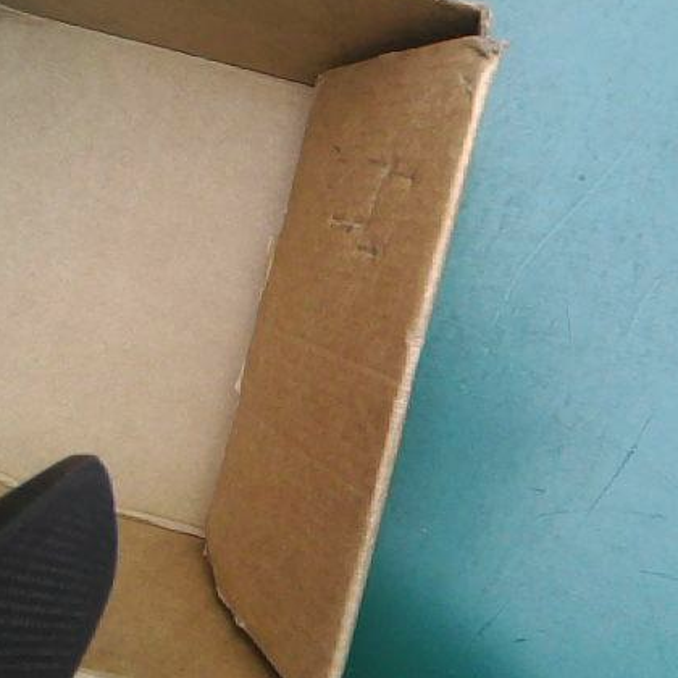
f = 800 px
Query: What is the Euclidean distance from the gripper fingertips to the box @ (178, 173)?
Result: 222 mm
